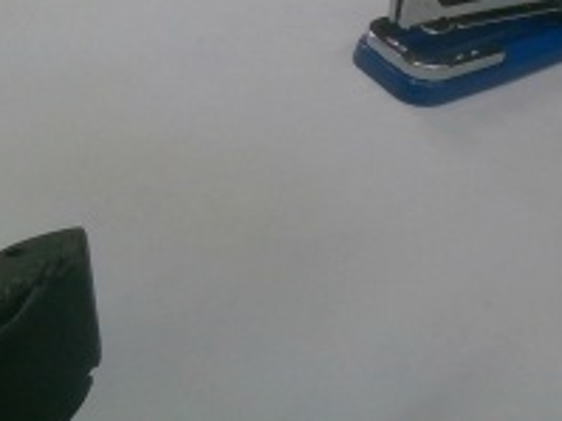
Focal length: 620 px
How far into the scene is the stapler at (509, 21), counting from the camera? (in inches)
11.0 inches.

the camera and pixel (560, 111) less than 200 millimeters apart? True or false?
False.

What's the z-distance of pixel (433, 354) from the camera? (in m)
0.171 meters.

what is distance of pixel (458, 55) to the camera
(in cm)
26.5 centimeters.

